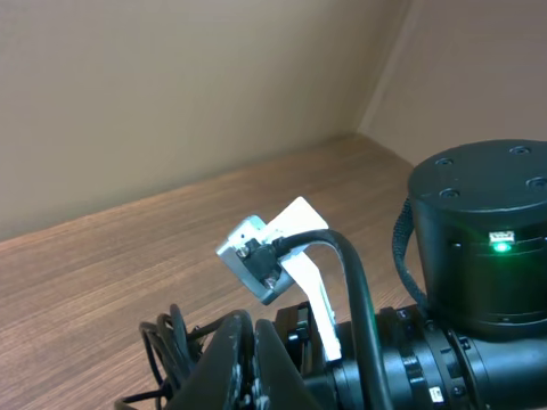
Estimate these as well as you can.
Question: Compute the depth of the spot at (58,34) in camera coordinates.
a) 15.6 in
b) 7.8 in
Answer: a)

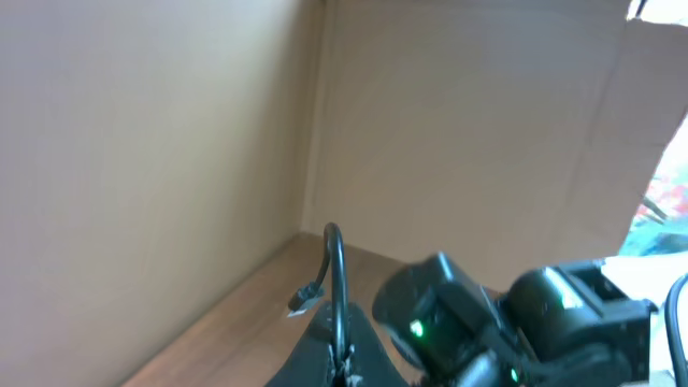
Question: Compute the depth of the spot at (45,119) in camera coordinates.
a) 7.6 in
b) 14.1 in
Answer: b)

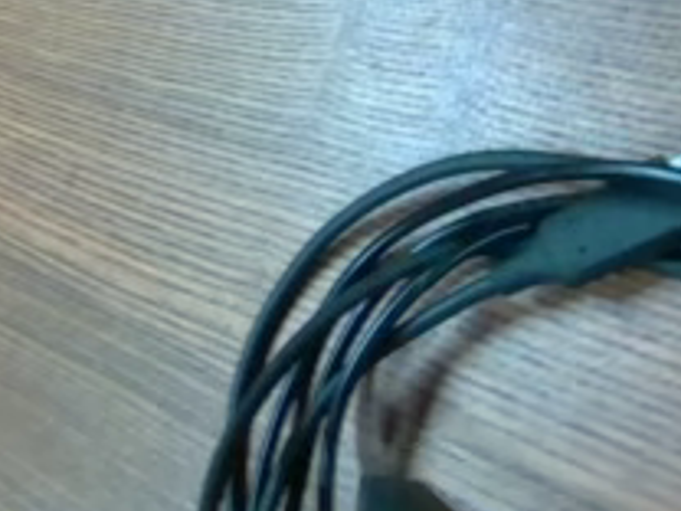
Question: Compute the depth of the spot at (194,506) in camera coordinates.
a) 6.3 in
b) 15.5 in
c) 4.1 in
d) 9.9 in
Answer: d)

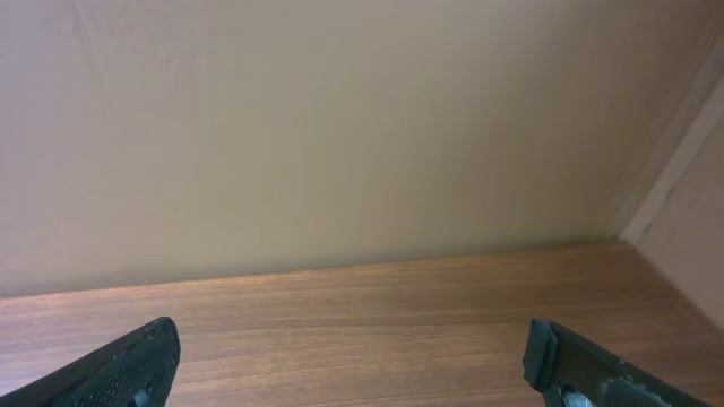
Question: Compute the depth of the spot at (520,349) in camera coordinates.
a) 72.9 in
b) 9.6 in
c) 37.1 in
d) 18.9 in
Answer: d)

